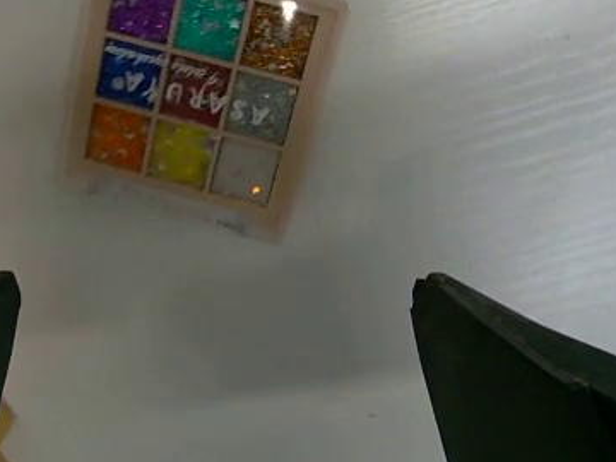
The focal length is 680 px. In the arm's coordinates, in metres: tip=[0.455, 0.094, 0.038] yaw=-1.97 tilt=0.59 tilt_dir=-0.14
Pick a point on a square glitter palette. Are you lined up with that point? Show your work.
Square glitter palette: at (201, 74)
Where the gripper would land: (245, 208)
Error right in the image ≈ -0.013 m
Error up in the image ≈ 0.040 m
Image right, in the arm's axes = (cos(yaw), sin(yaw)) = (cos(-1.97), sin(-1.97)) = (-0.389, -0.921)
Image up, in the arm's axes = (-sin(yaw), cos(yaw)) = (0.921, -0.389)
Move = error right · image right + error up · image up = -0.013 · (-0.389, -0.921) + 0.040 · (0.921, -0.389) = (0.042, -0.004) m
New position = tip + move = (0.455, 0.094) + (0.042, -0.004) = (0.497, 0.090) m
Length of the move = √(0.042² + (-0.004)²) = 0.042 m
Lined up (within 0.02 m)? 0.042 ≥ 0.02, so no
